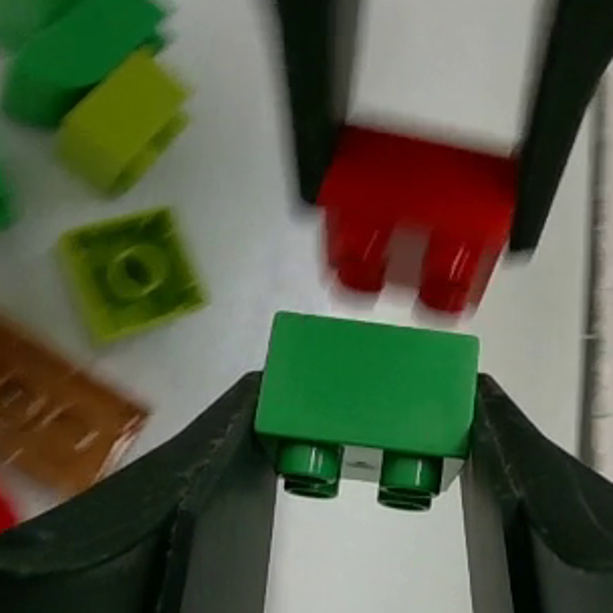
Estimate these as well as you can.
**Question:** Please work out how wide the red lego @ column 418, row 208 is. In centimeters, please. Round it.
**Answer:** 3 cm, roughly.

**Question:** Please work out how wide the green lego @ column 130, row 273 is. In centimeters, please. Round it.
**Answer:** 3 cm, roughly.

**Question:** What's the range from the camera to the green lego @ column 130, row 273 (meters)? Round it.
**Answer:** 0.22 m.

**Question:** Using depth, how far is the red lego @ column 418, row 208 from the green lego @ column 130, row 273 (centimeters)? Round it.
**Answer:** The distance is about 12 cm.

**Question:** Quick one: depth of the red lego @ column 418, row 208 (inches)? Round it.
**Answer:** Depth: 5 in.

